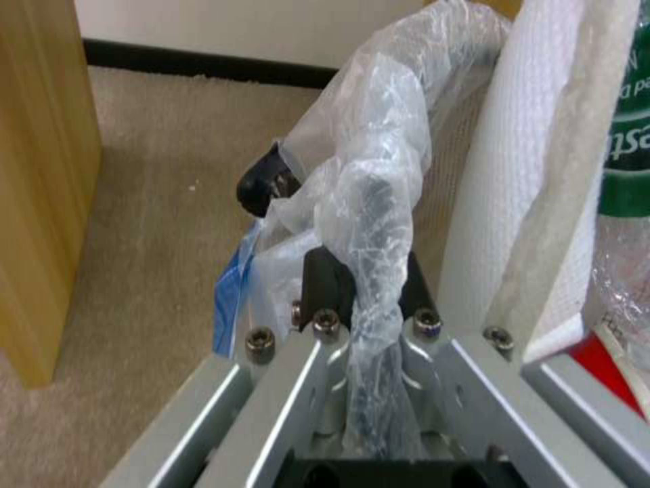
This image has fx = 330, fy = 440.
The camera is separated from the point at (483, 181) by 12.0 centimeters.
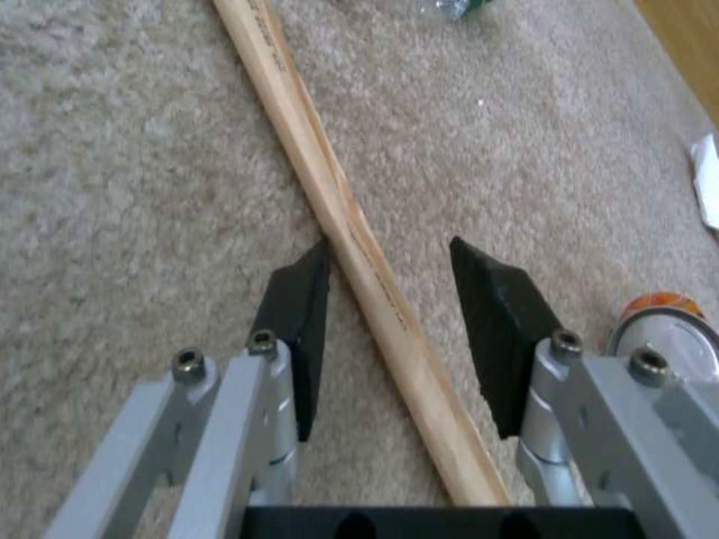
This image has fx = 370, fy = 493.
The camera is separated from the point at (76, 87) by 11.2 centimeters.
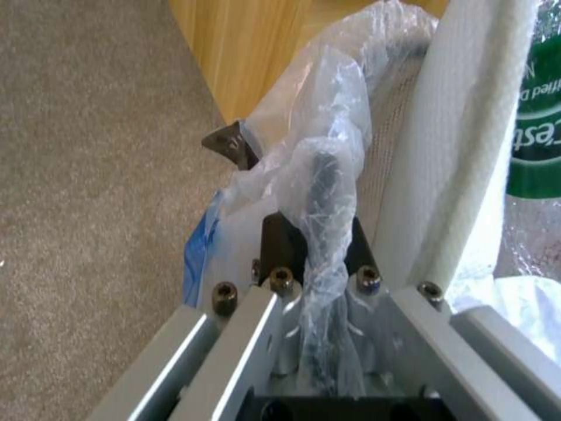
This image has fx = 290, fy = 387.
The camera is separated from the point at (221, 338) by 7.6 centimeters.
